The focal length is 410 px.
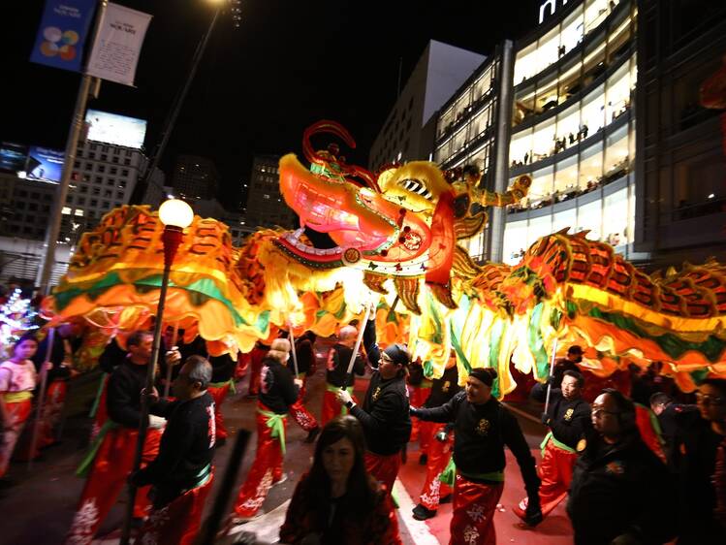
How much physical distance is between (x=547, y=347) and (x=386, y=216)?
7.92 feet

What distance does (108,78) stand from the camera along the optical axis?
313 inches

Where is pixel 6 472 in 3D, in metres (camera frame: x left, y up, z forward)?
(4.05, -2.27, 4.67)

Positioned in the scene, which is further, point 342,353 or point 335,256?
point 342,353

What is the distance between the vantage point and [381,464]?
3.65 meters

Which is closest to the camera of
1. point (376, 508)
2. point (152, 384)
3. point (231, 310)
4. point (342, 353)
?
point (376, 508)

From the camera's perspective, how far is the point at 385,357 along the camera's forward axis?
366cm

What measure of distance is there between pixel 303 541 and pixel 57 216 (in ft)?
28.8

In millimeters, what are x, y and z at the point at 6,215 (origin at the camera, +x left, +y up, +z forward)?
(42470, 6753, 48916)

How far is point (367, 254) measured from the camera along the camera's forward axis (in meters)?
4.62

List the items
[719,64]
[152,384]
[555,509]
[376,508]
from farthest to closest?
1. [719,64]
2. [555,509]
3. [152,384]
4. [376,508]

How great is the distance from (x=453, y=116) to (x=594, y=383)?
83.4ft

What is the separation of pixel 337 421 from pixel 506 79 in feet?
83.8

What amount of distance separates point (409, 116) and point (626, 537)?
131ft

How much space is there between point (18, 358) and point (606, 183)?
61.1 ft

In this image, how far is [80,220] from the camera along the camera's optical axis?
61510 mm

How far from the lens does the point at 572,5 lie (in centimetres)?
2068

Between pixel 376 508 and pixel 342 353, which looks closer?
pixel 376 508

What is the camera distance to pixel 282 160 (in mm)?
4390

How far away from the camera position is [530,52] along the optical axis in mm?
23293

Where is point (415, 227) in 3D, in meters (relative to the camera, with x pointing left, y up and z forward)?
(-0.61, 0.52, 4.79)

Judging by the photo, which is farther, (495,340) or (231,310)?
(495,340)

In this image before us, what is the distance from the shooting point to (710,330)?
17.2ft
